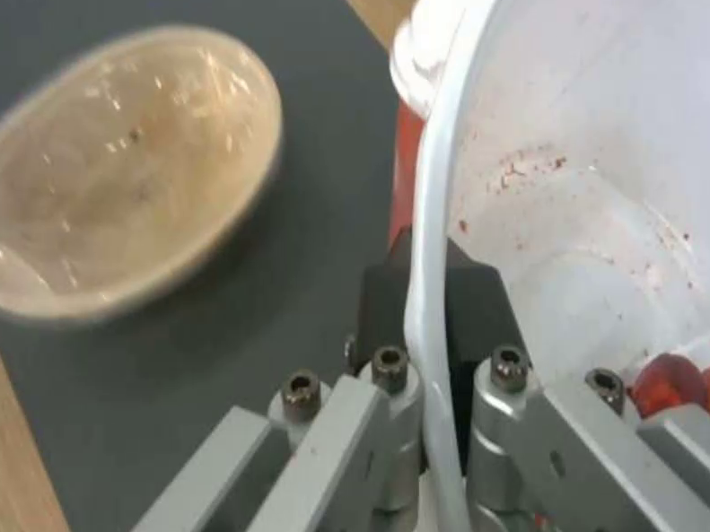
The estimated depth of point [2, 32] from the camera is 40.4cm.
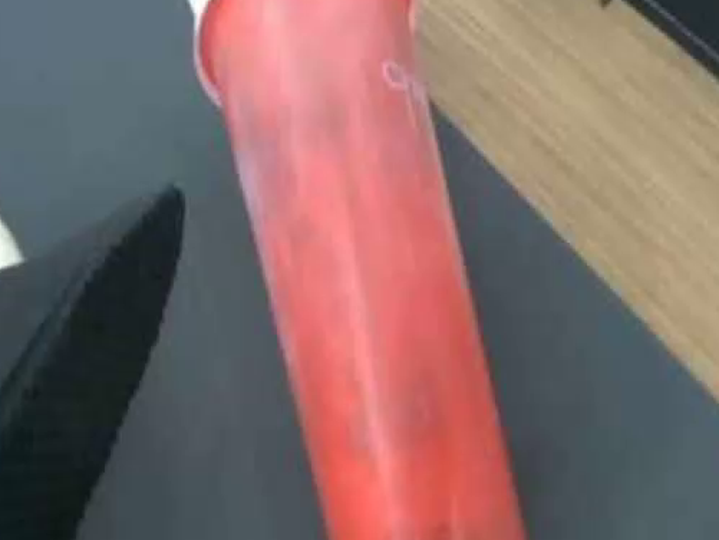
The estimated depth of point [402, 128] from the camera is 22.8cm.
